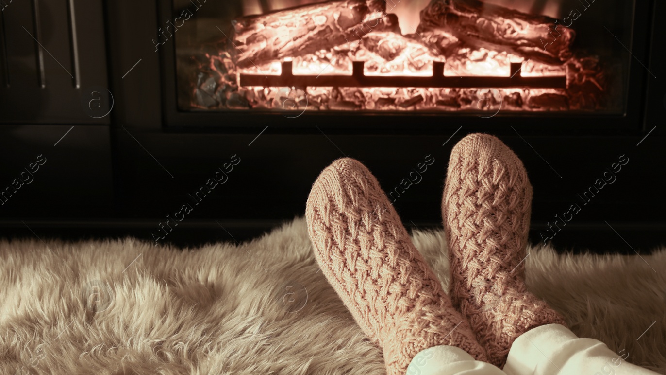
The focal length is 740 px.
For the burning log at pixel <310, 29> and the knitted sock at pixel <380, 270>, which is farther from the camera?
Looks like the burning log.
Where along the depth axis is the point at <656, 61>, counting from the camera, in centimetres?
That's 100.3 centimetres.
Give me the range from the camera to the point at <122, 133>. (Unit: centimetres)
The point at <122, 133> sits about 102.4 centimetres away.
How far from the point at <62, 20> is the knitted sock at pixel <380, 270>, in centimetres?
Roughly 56.9 centimetres.
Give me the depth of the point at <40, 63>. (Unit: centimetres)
Roughly 99.4 centimetres from the viewpoint.
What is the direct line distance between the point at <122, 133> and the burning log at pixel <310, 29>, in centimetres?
~29.7 centimetres
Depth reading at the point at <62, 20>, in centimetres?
The point at <62, 20> sits about 98.5 centimetres away.
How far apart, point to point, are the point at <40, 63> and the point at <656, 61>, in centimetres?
~82.6 centimetres
